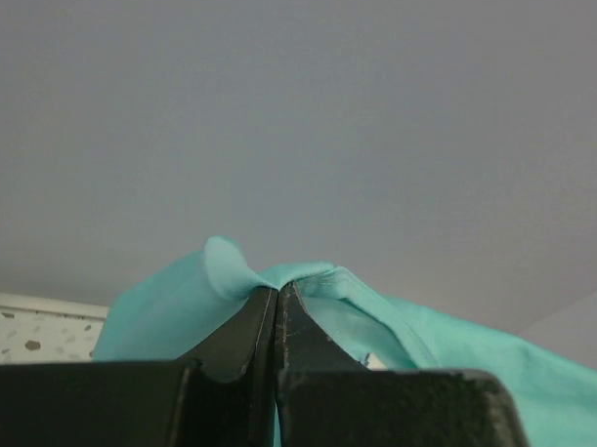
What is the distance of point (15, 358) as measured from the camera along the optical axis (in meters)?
0.514

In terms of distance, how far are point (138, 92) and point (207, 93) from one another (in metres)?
0.064

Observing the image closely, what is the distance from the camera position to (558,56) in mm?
375

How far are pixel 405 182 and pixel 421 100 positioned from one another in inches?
4.61

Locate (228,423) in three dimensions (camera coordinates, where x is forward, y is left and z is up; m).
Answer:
(0.054, 0.010, -0.028)

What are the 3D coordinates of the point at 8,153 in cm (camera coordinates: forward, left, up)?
(39.2, 30.1, 7.3)

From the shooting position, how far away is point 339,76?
366 mm

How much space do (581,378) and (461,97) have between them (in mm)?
279

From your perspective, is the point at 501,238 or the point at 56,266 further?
the point at 501,238

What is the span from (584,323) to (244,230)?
74.7cm

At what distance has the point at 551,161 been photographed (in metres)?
0.481

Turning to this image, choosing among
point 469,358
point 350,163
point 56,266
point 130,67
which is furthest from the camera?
point 56,266

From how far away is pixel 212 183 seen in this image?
0.451 metres

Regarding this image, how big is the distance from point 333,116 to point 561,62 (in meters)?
0.237

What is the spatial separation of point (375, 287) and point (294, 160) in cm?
32.9

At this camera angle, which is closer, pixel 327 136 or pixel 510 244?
pixel 327 136

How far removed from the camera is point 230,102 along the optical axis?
0.375 m

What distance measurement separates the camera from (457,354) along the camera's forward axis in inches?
8.18

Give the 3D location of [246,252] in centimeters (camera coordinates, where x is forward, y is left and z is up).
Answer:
(55.6, 7.5, -4.2)

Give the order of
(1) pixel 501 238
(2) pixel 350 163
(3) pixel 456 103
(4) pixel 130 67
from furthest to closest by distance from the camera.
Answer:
(1) pixel 501 238, (2) pixel 350 163, (3) pixel 456 103, (4) pixel 130 67

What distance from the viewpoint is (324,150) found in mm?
431

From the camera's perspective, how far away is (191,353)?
0.256ft

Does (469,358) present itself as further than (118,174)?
No
